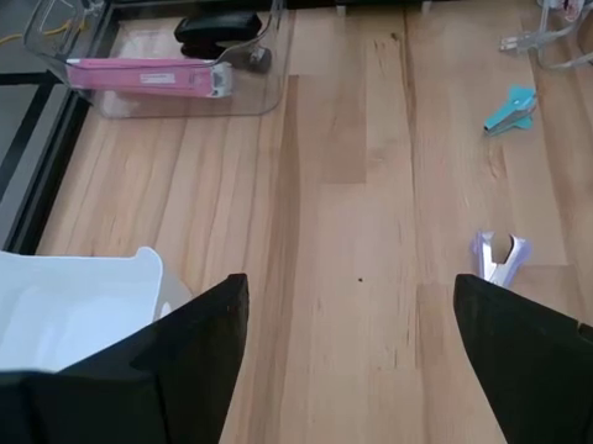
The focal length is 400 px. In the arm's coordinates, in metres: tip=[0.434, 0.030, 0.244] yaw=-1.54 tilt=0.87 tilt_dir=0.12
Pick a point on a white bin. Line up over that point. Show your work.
White bin: pixel (33, 310)
Spot straight below the gripper: (368, 399)
Gap right in the picture ≈ -0.314 m
Gap up in the picture ≈ 0.082 m
Picture right, in the arm's axes = (cos(yaw), sin(yaw)) = (cos(-1.54), sin(-1.54)) = (0.031, -1.000)
Picture up, in the arm's axes = (-sin(yaw), cos(yaw)) = (1.000, 0.031)
Move = gap right × picture right + gap up × picture up = -0.314 × (0.031, -1.000) + 0.082 × (1.000, 0.031) = (0.072, 0.317) m
New position = tip + move = (0.434, 0.030) + (0.072, 0.317) = (0.506, 0.347) m
Length of the move = √(0.072² + 0.317²) = 0.325 m
Lined up to begin with (within 0.02 m)? 0.325 ≥ 0.02, so no
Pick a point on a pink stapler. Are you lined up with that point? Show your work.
Pink stapler: pixel (150, 77)
Spot straight below the gripper: (368, 399)
Gap right in the picture ≈ -0.210 m
Gap up in the picture ≈ 0.311 m
Picture right, in the arm's axes = (cos(yaw), sin(yaw)) = (cos(-1.54), sin(-1.54)) = (0.031, -1.000)
Picture up, in the arm's axes = (-sin(yaw), cos(yaw)) = (1.000, 0.031)
Move = gap right × picture right + gap up × picture up = -0.210 × (0.031, -1.000) + 0.311 × (1.000, 0.031) = (0.304, 0.220) m
New position = tip + move = (0.434, 0.030) + (0.304, 0.220) = (0.738, 0.250) m
Length of the move = √(0.304² + 0.220²) = 0.375 m
Lined up (within 0.02 m)? 0.375 ≥ 0.02, so no
